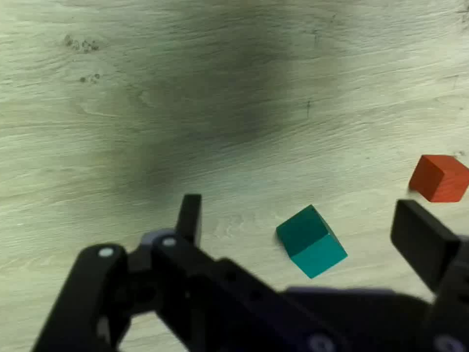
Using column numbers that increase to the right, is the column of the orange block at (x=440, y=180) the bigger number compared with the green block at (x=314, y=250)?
yes
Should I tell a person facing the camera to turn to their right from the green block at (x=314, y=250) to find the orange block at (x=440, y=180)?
no
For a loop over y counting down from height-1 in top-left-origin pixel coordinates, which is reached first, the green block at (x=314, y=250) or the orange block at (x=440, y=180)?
the green block
